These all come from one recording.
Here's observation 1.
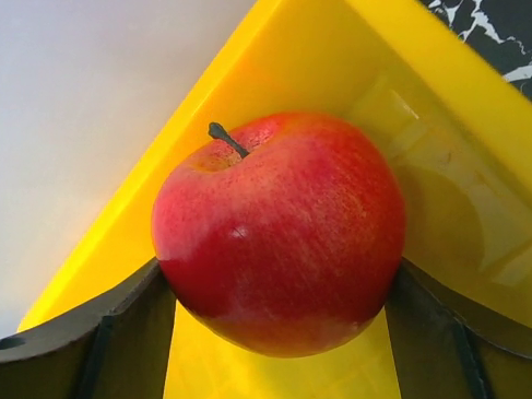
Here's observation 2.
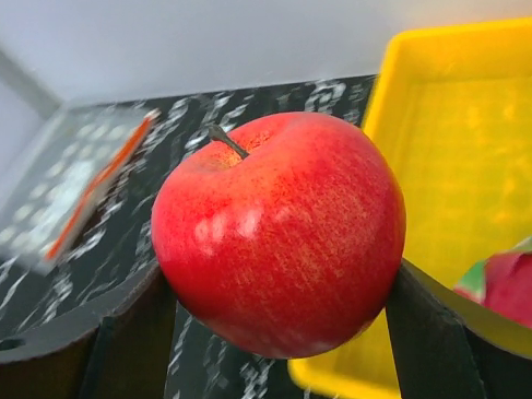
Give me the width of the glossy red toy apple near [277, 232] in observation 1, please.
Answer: 0.072 m
